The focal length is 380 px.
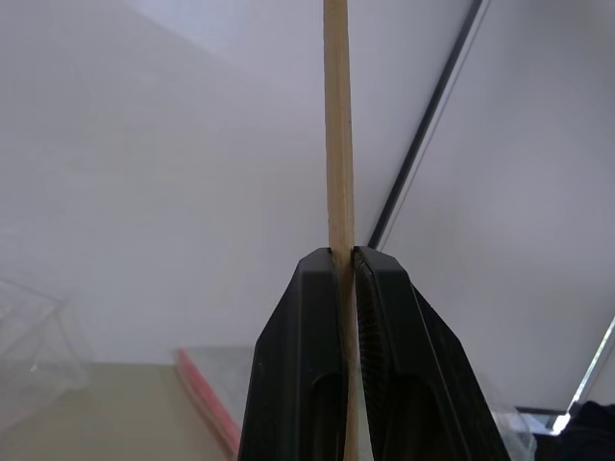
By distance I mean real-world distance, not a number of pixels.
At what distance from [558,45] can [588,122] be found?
0.618 ft

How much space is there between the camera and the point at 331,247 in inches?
3.83

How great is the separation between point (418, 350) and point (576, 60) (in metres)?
1.01

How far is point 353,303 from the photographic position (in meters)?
0.10

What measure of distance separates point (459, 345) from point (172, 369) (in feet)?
1.89

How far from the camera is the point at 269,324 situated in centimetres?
6.9

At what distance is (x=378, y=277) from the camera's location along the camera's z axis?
7.5cm

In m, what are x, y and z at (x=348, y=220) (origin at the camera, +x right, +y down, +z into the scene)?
(0.010, -0.003, 0.097)

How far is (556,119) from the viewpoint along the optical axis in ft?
2.69

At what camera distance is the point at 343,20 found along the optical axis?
0.327 feet

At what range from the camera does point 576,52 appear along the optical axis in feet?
2.64

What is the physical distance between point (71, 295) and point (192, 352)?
19.5 cm

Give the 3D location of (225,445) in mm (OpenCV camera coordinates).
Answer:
(-96, 252, 443)

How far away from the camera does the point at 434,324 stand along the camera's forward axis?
6.8 cm

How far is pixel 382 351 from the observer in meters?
0.06

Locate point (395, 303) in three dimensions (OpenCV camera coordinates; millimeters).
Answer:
(16, 13, 69)
